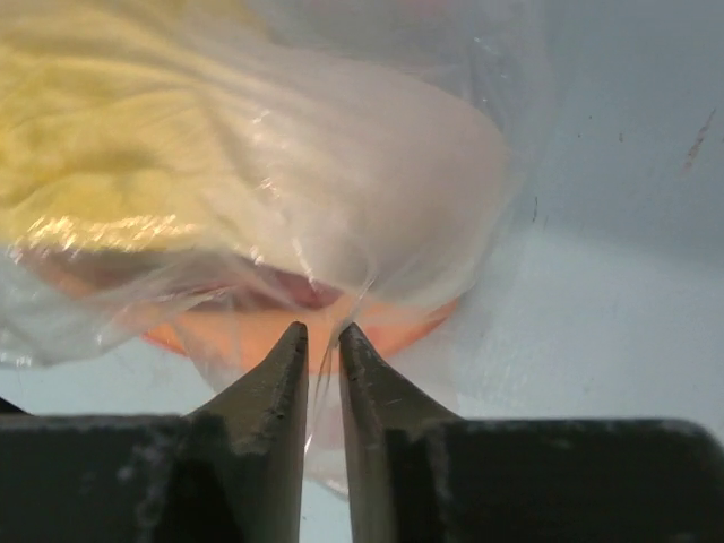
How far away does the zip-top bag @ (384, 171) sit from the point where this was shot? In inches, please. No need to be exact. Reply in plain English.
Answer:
From where the picture was taken, the zip-top bag @ (384, 171) is about 7in away.
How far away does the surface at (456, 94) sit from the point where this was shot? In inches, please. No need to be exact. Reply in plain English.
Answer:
From where the picture was taken, the surface at (456, 94) is about 8in away.
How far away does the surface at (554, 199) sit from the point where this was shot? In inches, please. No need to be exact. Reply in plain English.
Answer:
From where the picture was taken, the surface at (554, 199) is about 8in away.
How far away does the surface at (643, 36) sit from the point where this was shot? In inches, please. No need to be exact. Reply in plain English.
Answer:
From where the picture was taken, the surface at (643, 36) is about 7in away.
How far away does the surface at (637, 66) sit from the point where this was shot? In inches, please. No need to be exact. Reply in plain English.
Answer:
From where the picture was taken, the surface at (637, 66) is about 7in away.
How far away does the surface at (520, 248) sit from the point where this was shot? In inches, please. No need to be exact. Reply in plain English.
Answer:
From where the picture was taken, the surface at (520, 248) is about 8in away.
